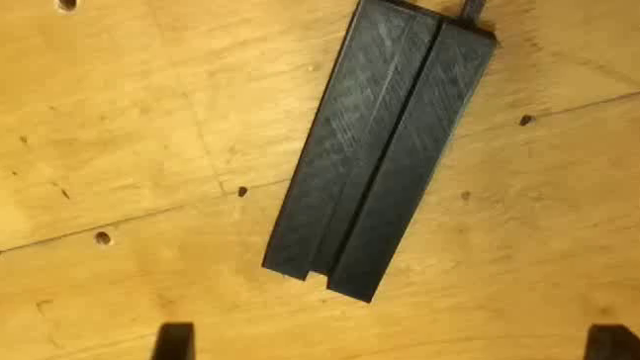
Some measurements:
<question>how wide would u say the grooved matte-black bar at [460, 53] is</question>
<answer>Around 1.0 inches</answer>
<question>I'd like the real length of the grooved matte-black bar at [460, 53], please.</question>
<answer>Around 6.0 inches</answer>
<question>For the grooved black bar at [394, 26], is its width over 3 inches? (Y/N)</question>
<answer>N</answer>
